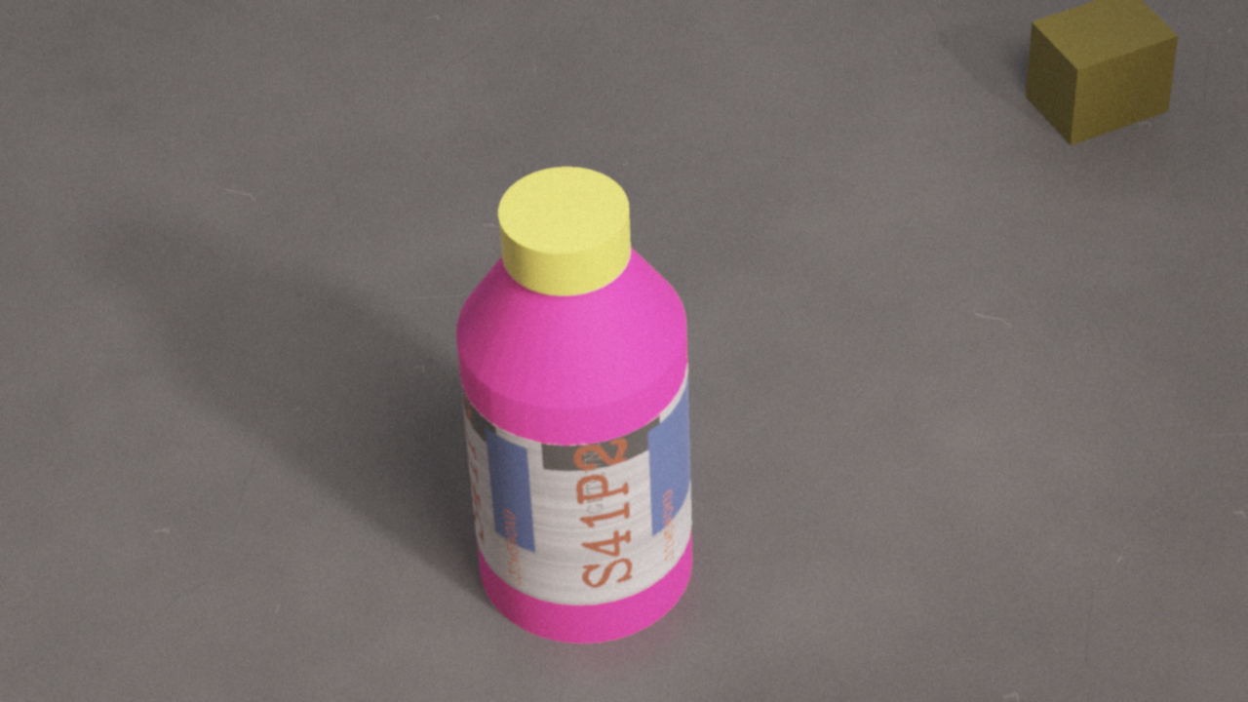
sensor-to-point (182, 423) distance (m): 0.78
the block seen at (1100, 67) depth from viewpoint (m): 0.83
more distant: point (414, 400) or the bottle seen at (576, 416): point (414, 400)
